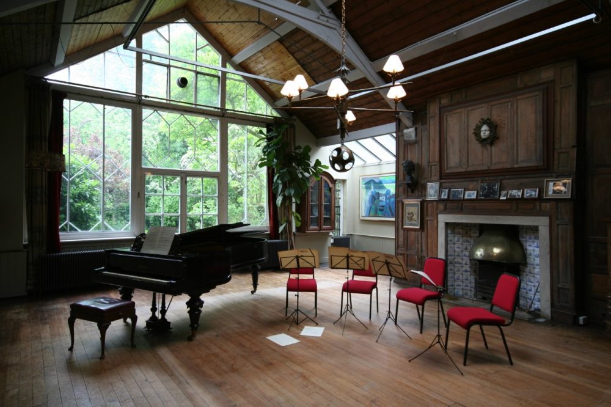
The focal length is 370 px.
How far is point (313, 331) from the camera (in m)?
4.44
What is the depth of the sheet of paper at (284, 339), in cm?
416.0
